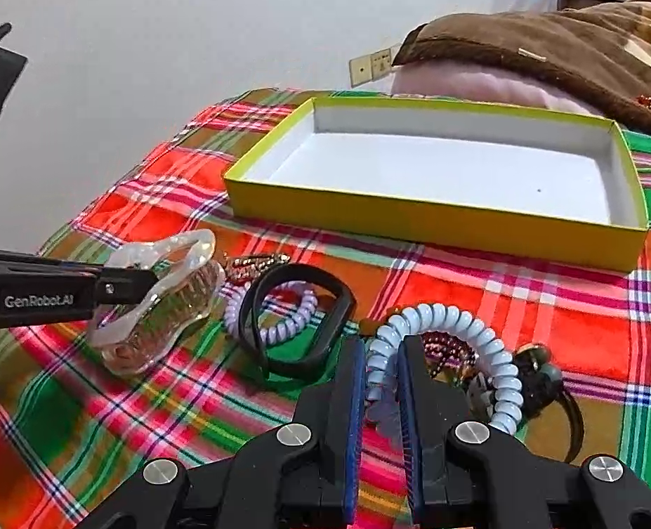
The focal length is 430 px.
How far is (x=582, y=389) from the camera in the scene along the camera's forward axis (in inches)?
6.63

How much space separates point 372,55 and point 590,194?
3.865 ft

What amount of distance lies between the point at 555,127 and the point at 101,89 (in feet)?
3.03

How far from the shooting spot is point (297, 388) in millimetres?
203

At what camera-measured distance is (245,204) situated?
0.30 metres

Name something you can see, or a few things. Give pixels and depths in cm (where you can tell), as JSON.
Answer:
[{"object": "brown blanket", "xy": [626, 65], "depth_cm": 49.1}, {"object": "clip", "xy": [170, 290], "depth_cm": 21.2}, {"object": "pale blue spiral hair tie", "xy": [451, 318]}, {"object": "lilac spiral tie", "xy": [286, 325]}, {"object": "box", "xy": [416, 216], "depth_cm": 24.9}]

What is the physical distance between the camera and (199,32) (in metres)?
0.91

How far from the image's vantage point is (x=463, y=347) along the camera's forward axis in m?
0.13

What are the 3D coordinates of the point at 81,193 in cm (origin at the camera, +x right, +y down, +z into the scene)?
(-59.4, -16.1, 91.8)

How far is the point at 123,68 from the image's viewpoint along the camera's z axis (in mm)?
839

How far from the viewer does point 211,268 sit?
0.23 meters

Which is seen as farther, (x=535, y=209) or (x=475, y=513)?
(x=535, y=209)

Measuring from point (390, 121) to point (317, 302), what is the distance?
0.688 ft

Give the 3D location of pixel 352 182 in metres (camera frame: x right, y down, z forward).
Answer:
(0.020, -0.062, 0.324)

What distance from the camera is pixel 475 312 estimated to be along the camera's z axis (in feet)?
0.71

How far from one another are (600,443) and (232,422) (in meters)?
0.17

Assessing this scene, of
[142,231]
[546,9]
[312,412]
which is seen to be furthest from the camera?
[546,9]

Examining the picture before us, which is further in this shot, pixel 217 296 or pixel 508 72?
pixel 508 72
